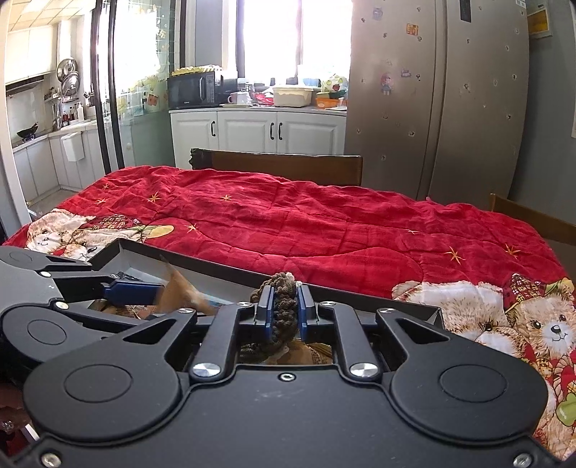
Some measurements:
Query: Which is nearest the camera out of the point at column 250, row 334 and the point at column 404, row 187?
Result: The nearer to the camera, of the point at column 250, row 334 and the point at column 404, row 187, is the point at column 250, row 334.
Query: Let me check the distance from the point at column 319, row 278 to the point at column 374, row 307.
Result: The straight-line distance between the point at column 319, row 278 and the point at column 374, row 307 is 3.1 in.
Query: Which of the two, the point at column 262, row 261 or the point at column 419, row 158, is further from the camera?
Result: In terms of distance to the camera, between the point at column 262, row 261 and the point at column 419, row 158 the larger belongs to the point at column 419, row 158.
Query: Tell me the distance from the camera to the point at column 319, row 278.
Result: Seen from the camera, the point at column 319, row 278 lies at a depth of 10.4 in.
Query: How far from the camera would you say the point at column 180, row 215 is?
Result: The point at column 180, row 215 sits 15.2 in from the camera.
